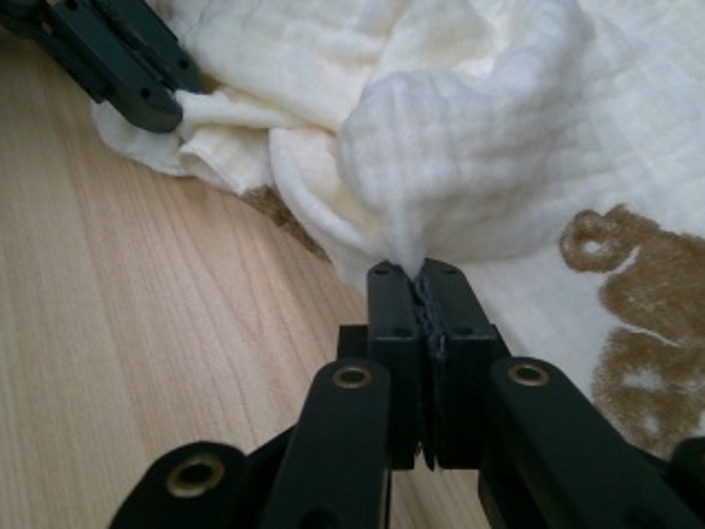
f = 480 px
How far into the scene is pixel (593, 91), counting from the camera?
Answer:
142 mm
Pixel (80, 305) and pixel (646, 261): which one is nearer to the camera?
Answer:
pixel (646, 261)
Which has the larger depth value, pixel (507, 294) or pixel (232, 206)?
Answer:
pixel (232, 206)
I'm wondering how far pixel (567, 62) is from pixel (232, 206).
Answer:
110 mm
What is the depth value of pixel (16, 508)?
Answer:
125 mm
